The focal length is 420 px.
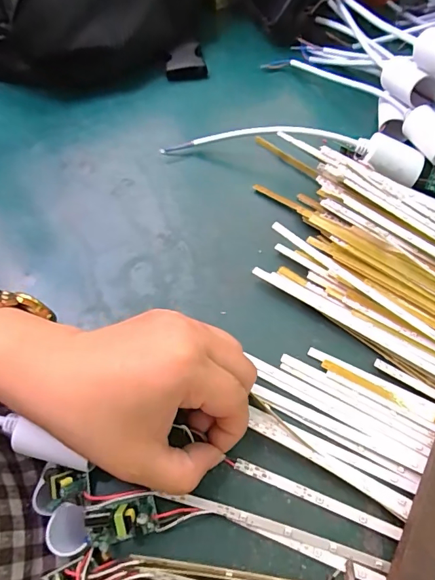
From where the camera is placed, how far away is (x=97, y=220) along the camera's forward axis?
1.129 ft

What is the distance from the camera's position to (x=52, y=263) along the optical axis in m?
0.329

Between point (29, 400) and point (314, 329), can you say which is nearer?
point (29, 400)

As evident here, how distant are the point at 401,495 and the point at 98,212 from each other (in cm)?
29.1

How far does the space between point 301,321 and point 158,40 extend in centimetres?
30.4

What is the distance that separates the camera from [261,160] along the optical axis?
1.190ft

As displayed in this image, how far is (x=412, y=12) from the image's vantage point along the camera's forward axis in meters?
0.409

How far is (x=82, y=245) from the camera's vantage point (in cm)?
33.4

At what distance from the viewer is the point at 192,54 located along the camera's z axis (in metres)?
0.417

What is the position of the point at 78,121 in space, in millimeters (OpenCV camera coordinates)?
(-114, -147, 395)

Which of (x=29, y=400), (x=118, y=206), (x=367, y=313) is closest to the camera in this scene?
(x=29, y=400)

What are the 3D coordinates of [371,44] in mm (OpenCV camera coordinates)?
(155, -241, 395)

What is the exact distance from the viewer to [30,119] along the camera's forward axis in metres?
0.402

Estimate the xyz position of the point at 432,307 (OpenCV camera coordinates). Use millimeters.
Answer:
(147, 12, 262)

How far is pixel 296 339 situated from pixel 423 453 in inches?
4.11

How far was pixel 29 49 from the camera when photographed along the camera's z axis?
1.318ft

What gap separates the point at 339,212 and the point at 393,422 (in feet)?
0.512

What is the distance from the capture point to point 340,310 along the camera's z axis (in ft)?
0.908

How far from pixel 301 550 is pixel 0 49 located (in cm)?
45.7

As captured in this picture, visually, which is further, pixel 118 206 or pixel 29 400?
pixel 118 206

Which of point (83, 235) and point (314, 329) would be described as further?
point (83, 235)

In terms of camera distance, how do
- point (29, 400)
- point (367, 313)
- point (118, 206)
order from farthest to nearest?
point (118, 206), point (367, 313), point (29, 400)

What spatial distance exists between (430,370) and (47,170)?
334mm
